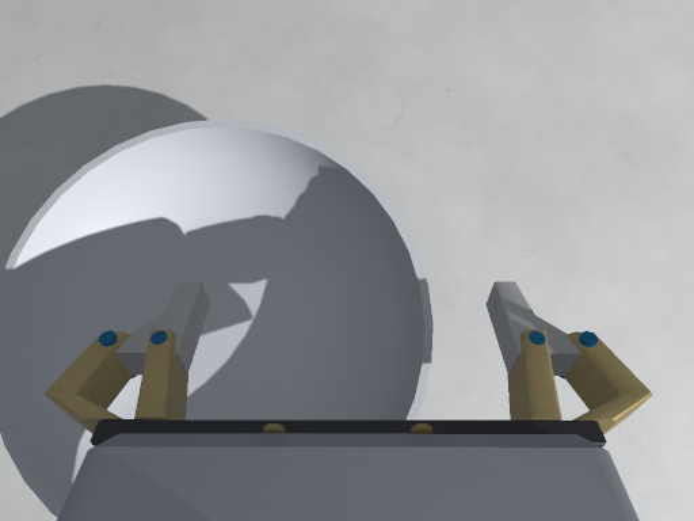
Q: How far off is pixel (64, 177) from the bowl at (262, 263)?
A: 0.104 metres
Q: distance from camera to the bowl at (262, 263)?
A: 0.181 metres
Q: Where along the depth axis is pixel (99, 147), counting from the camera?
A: 0.192 metres
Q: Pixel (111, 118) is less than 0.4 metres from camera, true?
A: Yes
